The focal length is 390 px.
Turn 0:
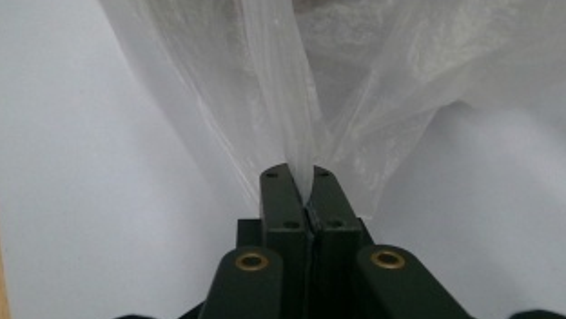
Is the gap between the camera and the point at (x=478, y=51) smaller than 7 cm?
no

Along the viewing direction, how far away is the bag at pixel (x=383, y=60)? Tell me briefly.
Estimated at 14.4 cm.

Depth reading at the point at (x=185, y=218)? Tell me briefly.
About 13.2 cm from the camera.

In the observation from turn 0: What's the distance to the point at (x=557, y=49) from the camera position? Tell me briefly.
Roughly 14.1 cm.

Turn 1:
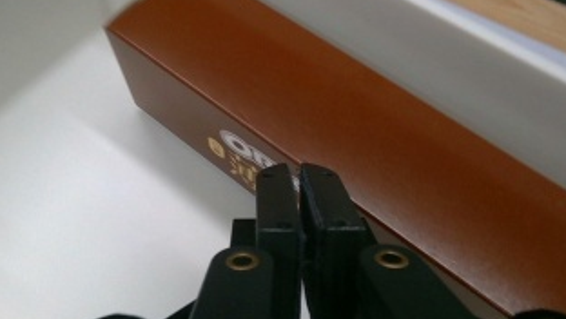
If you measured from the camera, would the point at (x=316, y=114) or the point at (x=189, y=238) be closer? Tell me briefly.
The point at (x=316, y=114) is the nearer one.

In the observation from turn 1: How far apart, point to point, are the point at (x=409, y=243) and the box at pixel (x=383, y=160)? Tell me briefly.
That's roughly 2.9 cm.

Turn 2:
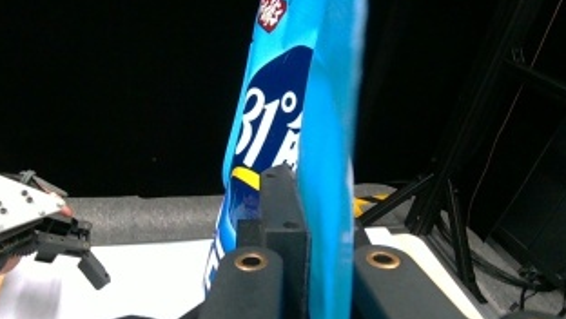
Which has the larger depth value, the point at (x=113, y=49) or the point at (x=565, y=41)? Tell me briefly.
The farther one is the point at (x=565, y=41).

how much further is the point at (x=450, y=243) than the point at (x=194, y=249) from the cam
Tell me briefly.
Something like 107.9 cm.

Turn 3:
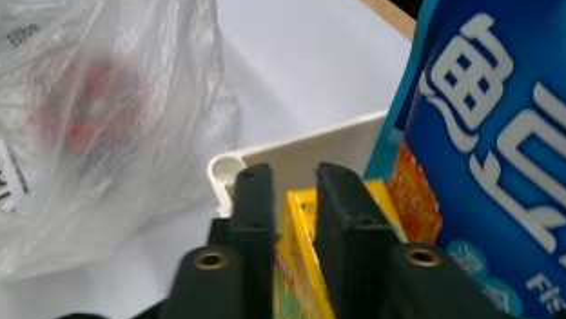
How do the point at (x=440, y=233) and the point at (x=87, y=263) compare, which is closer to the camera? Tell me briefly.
Going with the point at (x=440, y=233).

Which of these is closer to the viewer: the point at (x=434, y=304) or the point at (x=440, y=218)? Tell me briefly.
Pretty sure it's the point at (x=434, y=304).

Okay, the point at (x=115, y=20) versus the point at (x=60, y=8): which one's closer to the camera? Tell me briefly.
It looks like the point at (x=115, y=20) is nearer.

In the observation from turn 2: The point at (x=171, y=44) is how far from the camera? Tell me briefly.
Somewhere near 103.8 cm.

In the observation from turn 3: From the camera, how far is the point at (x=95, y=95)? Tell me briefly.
About 17.2 cm from the camera.

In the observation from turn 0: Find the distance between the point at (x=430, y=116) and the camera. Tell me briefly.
Roughly 13.0 cm from the viewpoint.

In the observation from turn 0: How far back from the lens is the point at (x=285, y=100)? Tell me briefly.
It's 11.9 cm away.

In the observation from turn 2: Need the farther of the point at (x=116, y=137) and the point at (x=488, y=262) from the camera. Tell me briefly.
The farther one is the point at (x=488, y=262).

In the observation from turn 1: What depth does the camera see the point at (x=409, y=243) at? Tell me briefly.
12.0 cm.

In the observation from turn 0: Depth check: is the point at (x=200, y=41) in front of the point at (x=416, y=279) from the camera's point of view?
no

